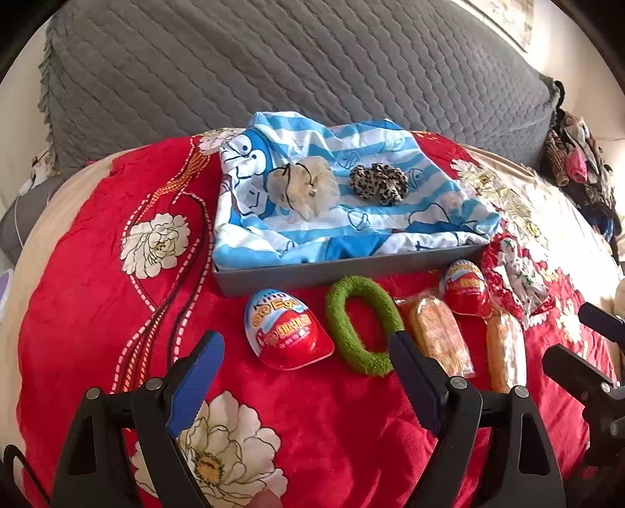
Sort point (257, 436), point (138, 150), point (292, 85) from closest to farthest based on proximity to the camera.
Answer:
point (257, 436)
point (138, 150)
point (292, 85)

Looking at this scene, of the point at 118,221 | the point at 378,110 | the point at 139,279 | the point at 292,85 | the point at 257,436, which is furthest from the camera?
the point at 378,110

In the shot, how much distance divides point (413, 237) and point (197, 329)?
207mm

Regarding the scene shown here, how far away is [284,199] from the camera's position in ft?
0.82

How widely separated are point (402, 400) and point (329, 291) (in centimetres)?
11.0

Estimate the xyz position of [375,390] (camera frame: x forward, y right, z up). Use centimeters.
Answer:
(16.3, 5.1, -9.4)

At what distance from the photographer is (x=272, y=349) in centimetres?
15.8

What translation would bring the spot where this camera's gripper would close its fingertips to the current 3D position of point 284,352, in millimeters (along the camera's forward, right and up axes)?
(28, -16, -23)

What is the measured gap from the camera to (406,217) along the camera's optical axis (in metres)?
0.28

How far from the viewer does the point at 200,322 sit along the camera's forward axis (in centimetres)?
19.1

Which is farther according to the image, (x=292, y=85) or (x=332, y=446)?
(x=292, y=85)

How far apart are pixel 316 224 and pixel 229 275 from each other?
0.12 metres

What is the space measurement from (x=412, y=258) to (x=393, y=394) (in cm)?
12.4

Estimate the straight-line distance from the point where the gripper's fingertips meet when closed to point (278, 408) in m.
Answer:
0.08

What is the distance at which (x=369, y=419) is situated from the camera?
0.490 feet

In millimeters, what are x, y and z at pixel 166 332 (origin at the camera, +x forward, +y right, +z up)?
(176, -121, -55)

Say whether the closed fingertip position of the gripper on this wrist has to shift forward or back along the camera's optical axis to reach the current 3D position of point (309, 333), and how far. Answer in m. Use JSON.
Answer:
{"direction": "forward", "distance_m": 0.036}

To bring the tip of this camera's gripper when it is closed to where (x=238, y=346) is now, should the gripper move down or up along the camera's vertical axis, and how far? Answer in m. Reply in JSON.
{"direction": "down", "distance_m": 0.028}

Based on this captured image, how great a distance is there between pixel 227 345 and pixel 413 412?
0.16m

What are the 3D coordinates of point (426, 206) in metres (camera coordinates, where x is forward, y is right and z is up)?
(0.293, 0.159, 0.083)

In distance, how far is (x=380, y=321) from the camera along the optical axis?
0.655 ft

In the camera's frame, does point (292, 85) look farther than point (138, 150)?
Yes

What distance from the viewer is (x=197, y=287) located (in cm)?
20.9

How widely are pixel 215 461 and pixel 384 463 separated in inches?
4.92

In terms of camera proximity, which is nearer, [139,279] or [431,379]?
[431,379]

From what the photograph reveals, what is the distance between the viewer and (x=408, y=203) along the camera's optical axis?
30.5cm

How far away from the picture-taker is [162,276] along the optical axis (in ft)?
0.67
